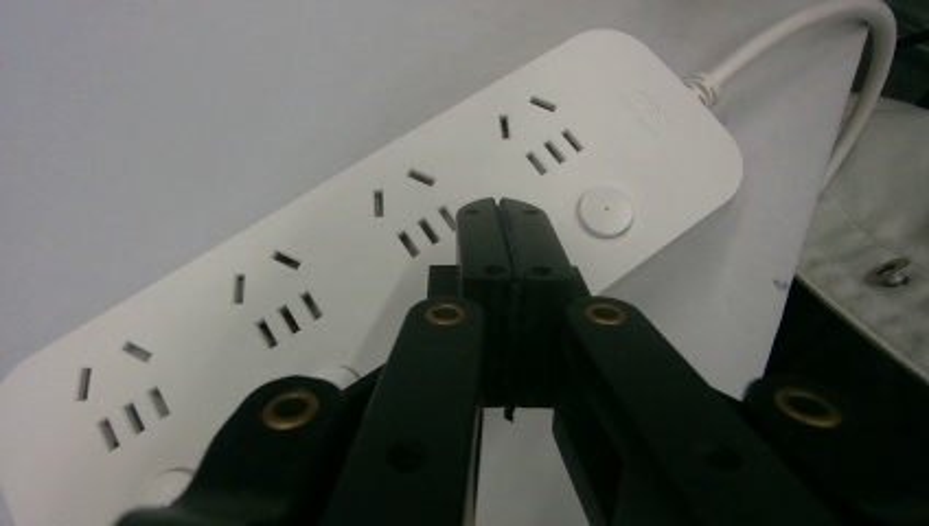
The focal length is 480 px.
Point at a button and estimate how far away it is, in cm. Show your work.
Position in the image: (605, 204)
Edges: (579, 212), (632, 212)
Span in the image = 632 − 579 = 53 px
Actual span ≈ 1.4 cm
Depth = focal length × actual span / span in the image = 480 × 1.4 / 53 = 12.7 cm
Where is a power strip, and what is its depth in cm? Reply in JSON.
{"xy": [588, 139], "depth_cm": 13.5}
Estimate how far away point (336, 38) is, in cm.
18.3
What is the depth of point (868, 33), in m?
0.20
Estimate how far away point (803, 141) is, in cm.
17.3
